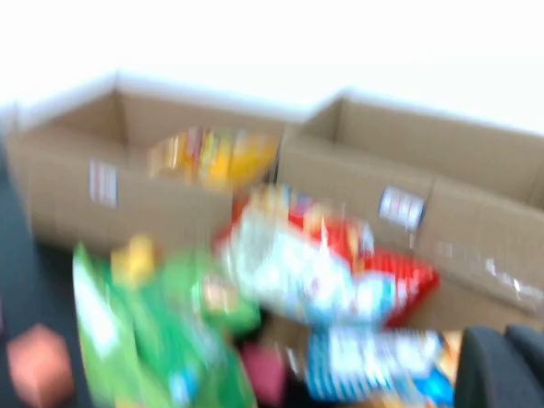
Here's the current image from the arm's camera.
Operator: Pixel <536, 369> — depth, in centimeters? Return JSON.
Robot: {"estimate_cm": 9.3}
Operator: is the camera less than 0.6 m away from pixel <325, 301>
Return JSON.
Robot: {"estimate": true}
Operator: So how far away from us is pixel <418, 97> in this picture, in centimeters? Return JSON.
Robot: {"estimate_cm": 68.6}
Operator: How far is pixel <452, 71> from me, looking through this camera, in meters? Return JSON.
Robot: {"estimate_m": 0.654}
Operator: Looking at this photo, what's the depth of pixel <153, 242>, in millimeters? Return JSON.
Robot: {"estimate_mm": 601}
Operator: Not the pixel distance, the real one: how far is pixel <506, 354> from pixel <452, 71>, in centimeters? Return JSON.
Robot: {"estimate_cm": 60.9}
